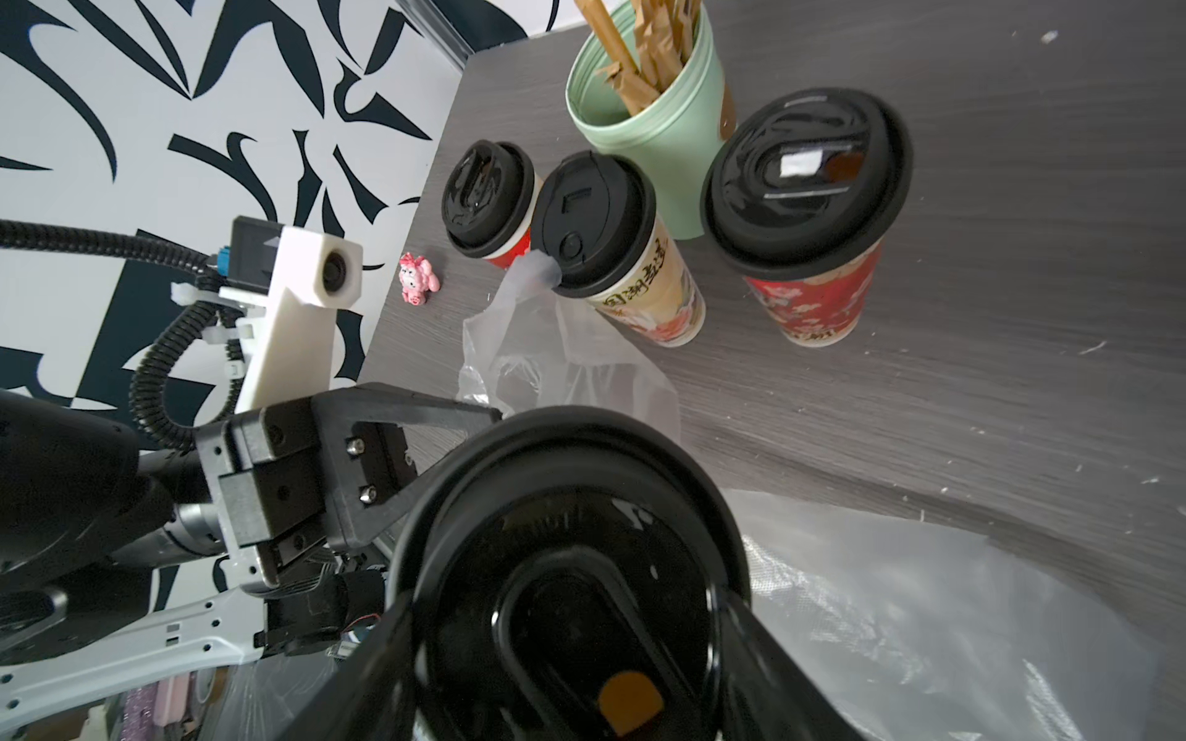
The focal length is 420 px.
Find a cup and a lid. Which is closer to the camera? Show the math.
Cup: at (809, 178), depth ≈ 18.3 cm
Lid: at (595, 209), depth ≈ 24.6 cm
Compare the depths: 18.3 < 24.6
Closer to the camera: cup
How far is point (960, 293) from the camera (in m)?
0.287
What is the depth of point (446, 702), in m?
0.087
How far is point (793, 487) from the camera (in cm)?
31.8
